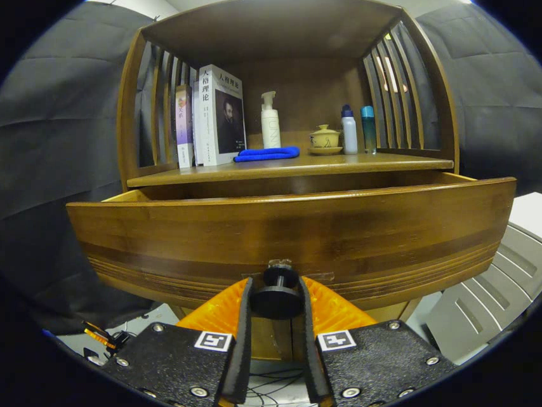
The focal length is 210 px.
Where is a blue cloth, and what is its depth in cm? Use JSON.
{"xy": [290, 152], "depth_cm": 43.2}
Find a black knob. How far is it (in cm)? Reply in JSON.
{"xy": [276, 301], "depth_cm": 11.4}
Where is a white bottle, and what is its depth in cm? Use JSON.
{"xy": [270, 125], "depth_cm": 47.0}
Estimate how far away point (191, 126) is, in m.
0.435
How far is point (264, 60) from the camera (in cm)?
51.4
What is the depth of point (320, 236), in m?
0.139
